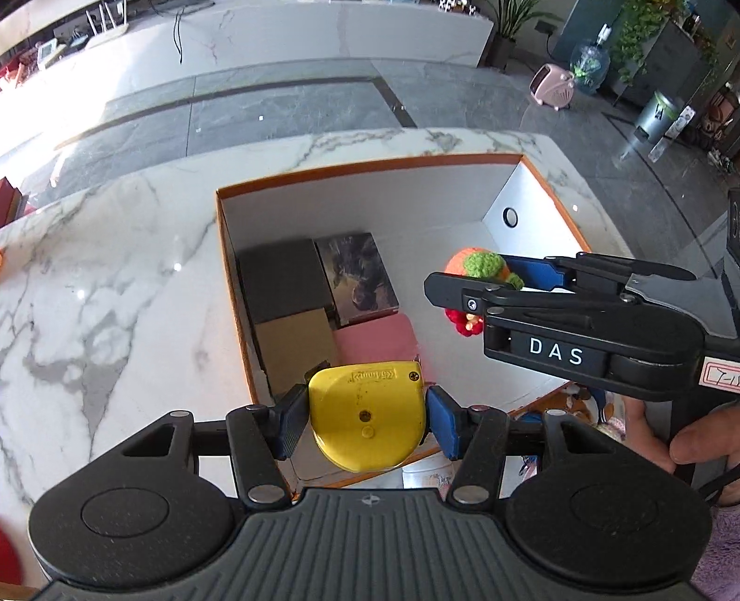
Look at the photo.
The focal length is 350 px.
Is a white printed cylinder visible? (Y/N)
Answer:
Y.
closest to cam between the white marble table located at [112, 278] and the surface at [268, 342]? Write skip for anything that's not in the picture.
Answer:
The surface at [268, 342].
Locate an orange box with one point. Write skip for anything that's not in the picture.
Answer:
[360, 178]
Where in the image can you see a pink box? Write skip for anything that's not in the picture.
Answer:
[376, 338]
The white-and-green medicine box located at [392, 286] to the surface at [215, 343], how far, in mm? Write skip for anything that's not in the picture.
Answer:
skip
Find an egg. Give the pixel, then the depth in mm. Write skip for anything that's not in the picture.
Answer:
skip
